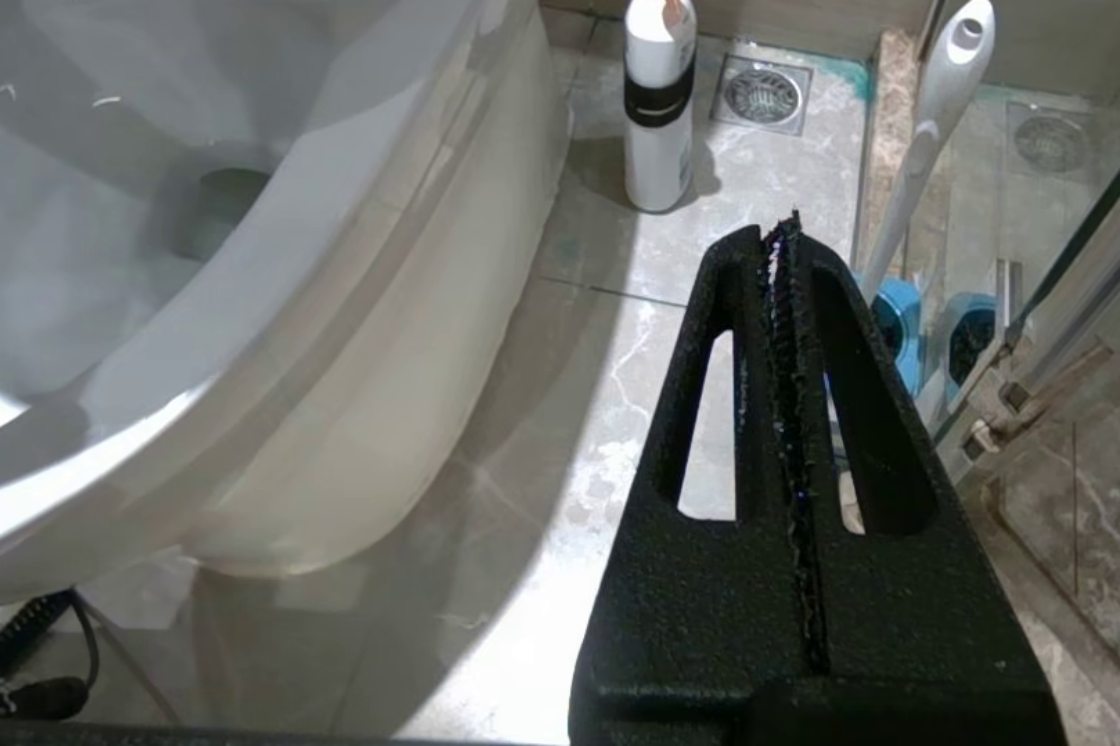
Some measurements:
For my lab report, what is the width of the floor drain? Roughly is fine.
10 centimeters.
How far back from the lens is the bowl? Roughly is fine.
58 centimeters.
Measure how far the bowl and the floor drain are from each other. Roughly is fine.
65 centimeters.
